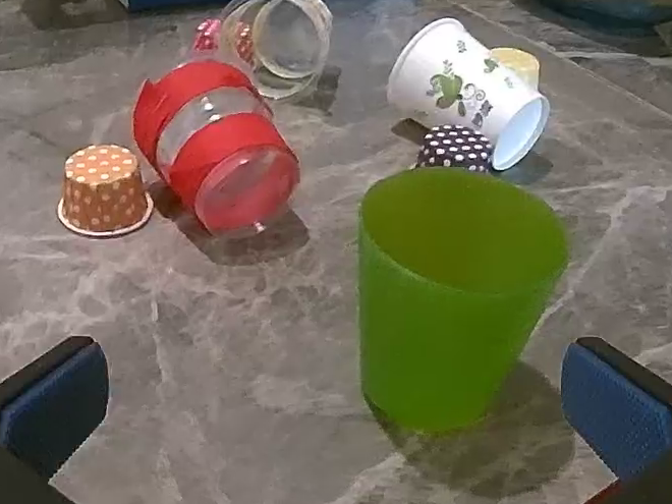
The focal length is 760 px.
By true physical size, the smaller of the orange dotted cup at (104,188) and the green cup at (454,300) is the orange dotted cup.
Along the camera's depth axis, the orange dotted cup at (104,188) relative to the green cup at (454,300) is farther.
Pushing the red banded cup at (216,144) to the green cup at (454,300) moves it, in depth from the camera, closer
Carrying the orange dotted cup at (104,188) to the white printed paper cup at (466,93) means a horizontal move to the right in the frame.
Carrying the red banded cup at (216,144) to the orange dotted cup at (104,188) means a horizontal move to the left in the frame.
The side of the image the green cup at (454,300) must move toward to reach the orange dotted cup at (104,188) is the left.
